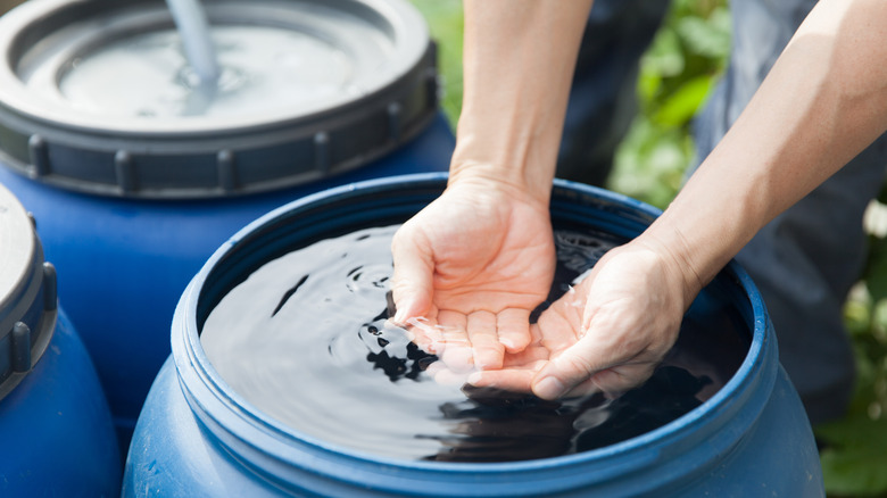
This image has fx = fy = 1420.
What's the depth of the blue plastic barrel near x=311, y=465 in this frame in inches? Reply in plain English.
Roughly 36.8 inches.
